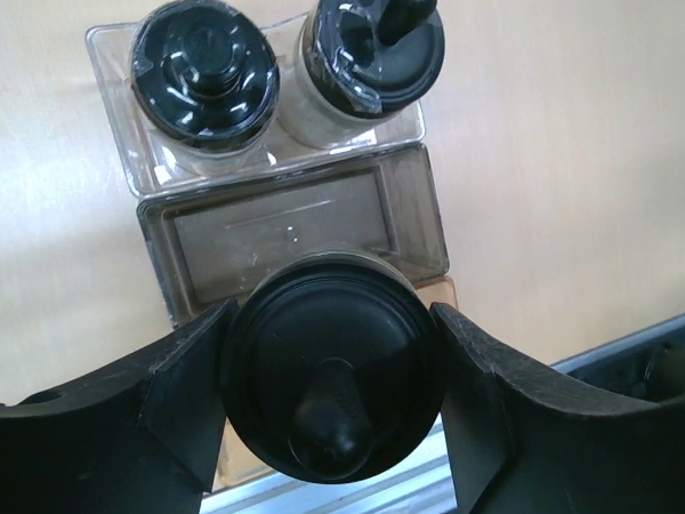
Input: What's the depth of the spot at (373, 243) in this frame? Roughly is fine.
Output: It's roughly 13 inches from the lens.
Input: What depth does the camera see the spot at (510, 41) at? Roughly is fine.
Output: It's about 13 inches away.
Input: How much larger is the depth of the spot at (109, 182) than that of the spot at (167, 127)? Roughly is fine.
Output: That's about 4 inches.
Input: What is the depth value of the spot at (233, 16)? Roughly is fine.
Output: Its depth is about 7 inches.
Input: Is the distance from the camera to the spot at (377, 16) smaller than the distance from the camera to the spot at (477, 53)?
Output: Yes.
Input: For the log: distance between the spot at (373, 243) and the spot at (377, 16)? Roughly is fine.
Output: Roughly 6 inches in a straight line.
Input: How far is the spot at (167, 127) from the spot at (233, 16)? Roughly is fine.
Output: They're about 2 inches apart.
